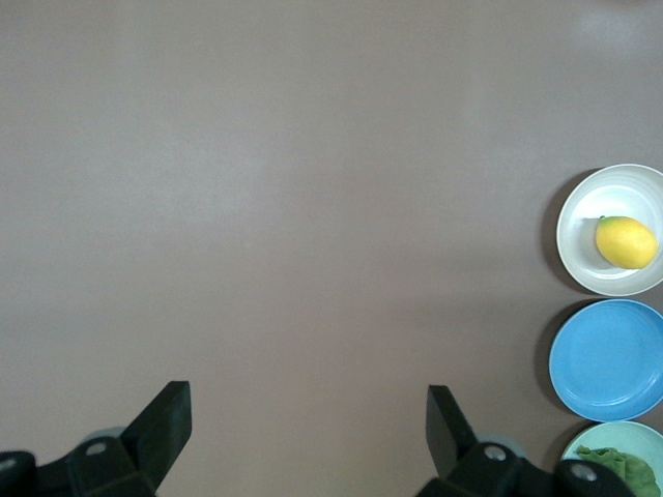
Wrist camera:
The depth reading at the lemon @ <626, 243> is 565 mm.
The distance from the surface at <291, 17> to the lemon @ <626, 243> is 581 mm.
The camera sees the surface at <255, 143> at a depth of 600 mm.
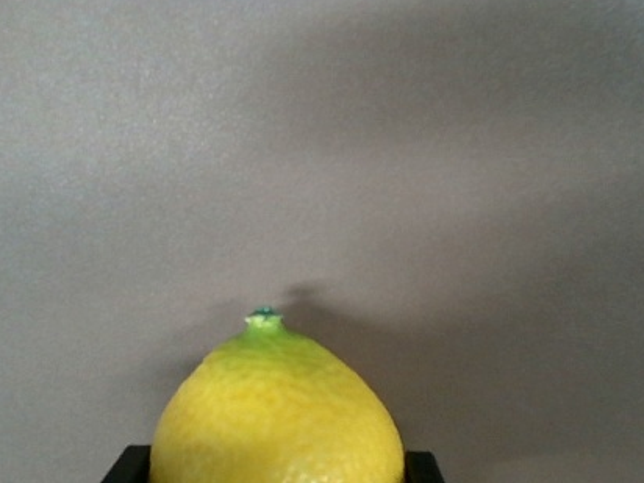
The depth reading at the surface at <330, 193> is 152 mm.
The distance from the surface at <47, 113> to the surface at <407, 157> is 91 mm.
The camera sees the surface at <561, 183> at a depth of 147 mm.
